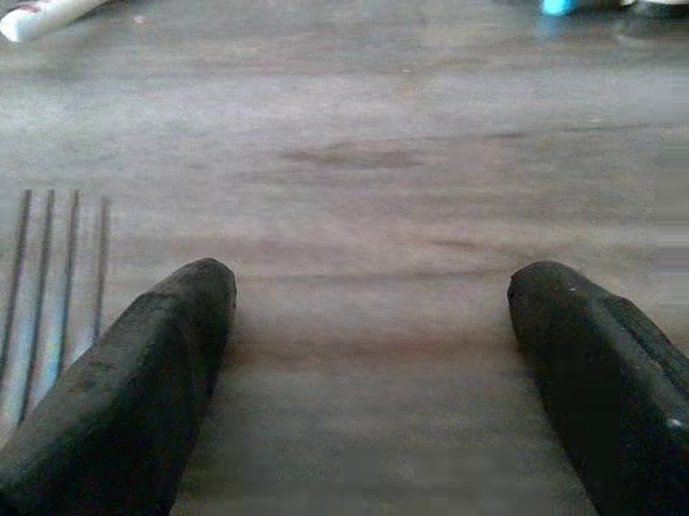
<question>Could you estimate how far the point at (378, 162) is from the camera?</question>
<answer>approx. 0.137 m</answer>
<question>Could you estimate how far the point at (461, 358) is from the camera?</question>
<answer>approx. 0.093 m</answer>
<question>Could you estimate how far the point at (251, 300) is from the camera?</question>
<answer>approx. 0.104 m</answer>
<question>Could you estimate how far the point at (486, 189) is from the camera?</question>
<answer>approx. 0.129 m</answer>
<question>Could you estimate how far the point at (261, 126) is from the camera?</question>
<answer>approx. 0.152 m</answer>
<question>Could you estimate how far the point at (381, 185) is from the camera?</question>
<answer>approx. 0.130 m</answer>
